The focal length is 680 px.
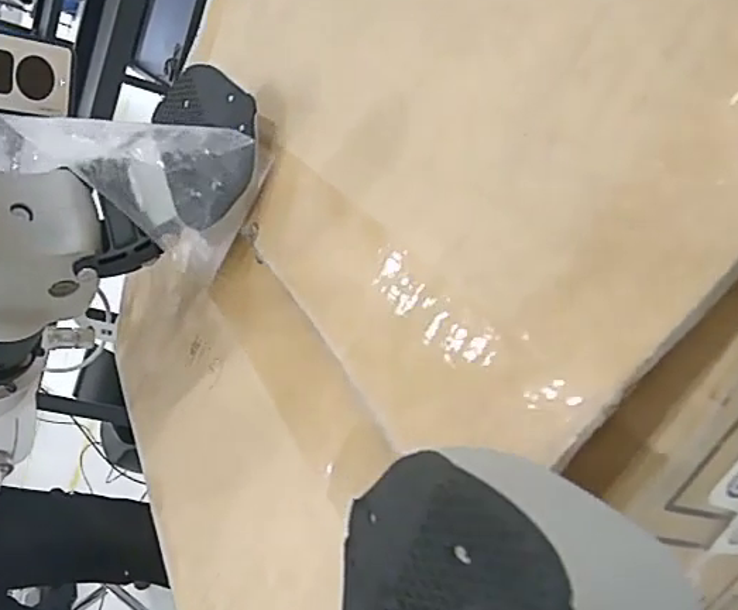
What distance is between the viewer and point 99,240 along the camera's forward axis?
0.824ft

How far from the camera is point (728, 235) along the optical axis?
0.102 metres

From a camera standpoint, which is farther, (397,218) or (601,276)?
(397,218)

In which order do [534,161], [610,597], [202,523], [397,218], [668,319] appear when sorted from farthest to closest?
[202,523] > [397,218] > [534,161] > [668,319] > [610,597]

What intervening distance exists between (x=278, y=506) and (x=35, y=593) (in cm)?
91.7

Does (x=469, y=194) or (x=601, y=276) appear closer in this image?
(x=601, y=276)

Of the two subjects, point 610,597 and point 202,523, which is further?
point 202,523

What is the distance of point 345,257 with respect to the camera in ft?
0.590

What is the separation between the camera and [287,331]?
0.208 meters

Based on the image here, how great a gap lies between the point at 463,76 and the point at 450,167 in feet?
0.065

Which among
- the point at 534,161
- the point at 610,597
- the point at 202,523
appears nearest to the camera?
the point at 610,597

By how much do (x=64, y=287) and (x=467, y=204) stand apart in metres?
0.176

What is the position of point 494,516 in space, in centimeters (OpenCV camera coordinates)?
(1.5, 2.7, 8.7)

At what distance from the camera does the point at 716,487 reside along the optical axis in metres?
0.118

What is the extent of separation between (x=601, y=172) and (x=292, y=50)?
14.6 cm

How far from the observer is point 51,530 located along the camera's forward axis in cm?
86.9

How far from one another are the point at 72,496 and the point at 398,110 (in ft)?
3.082

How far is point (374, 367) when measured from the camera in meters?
0.161

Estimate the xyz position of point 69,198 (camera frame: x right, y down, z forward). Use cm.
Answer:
(-11.2, -3.9, 24.5)

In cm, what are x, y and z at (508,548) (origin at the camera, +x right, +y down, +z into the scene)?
(1.6, 3.0, 8.5)

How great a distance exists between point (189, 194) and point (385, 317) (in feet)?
0.352

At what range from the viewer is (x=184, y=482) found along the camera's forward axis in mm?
249

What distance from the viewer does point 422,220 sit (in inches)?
6.14
